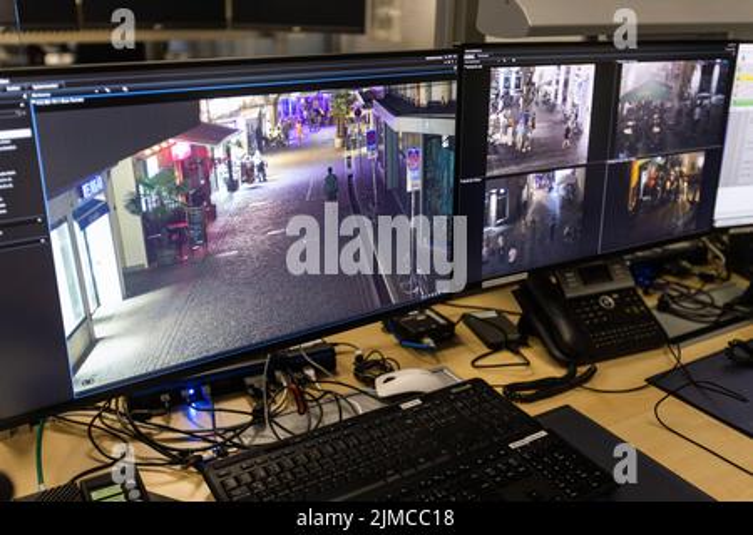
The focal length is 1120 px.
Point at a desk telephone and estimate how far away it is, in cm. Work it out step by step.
Position in the image: (589, 313)
Edges: (516, 296), (663, 330)
Size in pixels = √((663 - 516)² + (330 - 296)²) = 151 px
Physical size ≈ 21.7 cm
Depth = focal length · physical size / size in pixels = 1120 · 21.7 / 151 = 161.0 cm
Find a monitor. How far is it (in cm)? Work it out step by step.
Position in the image: (586, 147)
Edges: (459, 198), (727, 97)
Size in pixels = √((727 - 459)² + (198 - 97)²) = 286 px
Physical size ≈ 40.2 cm
Depth = focal length · physical size / size in pixels = 1120 · 40.2 / 286 = 157.4 cm
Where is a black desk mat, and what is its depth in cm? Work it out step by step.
Position in the image: (606, 460)
Edges: (544, 413), (712, 500)
Size in pixels = √((712 - 544)² + (500 - 413)²) = 189 px
Physical size ≈ 22.7 cm
Depth = focal length · physical size / size in pixels = 1120 · 22.7 / 189 = 134.5 cm
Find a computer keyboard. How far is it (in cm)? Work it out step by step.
Position in the image: (415, 457)
Edges: (204, 467), (603, 470)
Size in pixels = √((603 - 204)² + (470 - 467)²) = 399 px
Physical size ≈ 45.5 cm
Depth = focal length · physical size / size in pixels = 1120 · 45.5 / 399 = 127.7 cm
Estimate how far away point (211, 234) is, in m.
1.306
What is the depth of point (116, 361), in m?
1.286
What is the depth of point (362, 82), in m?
1.359
